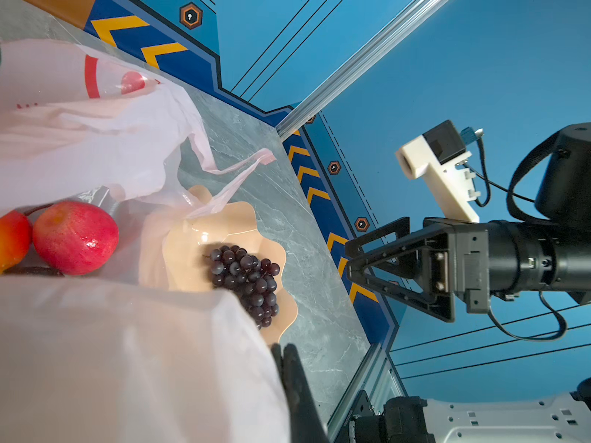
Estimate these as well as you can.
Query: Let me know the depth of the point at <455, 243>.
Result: Maybe 185 mm.
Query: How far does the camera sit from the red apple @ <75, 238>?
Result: It's about 204 mm away.
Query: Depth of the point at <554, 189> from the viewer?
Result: 198 mm from the camera.
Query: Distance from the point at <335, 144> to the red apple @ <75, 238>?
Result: Somewhere around 744 mm.
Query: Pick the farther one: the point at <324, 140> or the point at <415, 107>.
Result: the point at <324, 140>
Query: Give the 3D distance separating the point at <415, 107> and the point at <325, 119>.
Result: The distance is about 272 mm.
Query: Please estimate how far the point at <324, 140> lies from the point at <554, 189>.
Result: Just about 695 mm.
